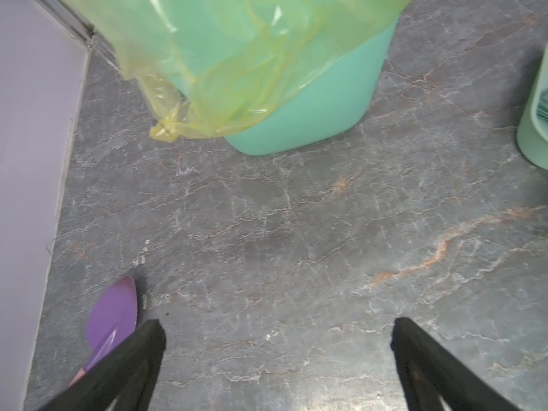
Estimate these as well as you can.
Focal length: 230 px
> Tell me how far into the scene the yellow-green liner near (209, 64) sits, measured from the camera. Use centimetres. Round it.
Its depth is about 10cm.
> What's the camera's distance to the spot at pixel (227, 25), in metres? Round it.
The camera is 0.09m from the spot at pixel (227, 25).
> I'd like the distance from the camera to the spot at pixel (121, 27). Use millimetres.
I'd estimate 83mm.
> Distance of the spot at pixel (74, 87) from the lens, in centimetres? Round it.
The depth is 45cm.
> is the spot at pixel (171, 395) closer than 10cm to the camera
no
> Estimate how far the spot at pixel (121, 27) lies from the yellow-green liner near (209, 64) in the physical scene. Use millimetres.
approx 33mm
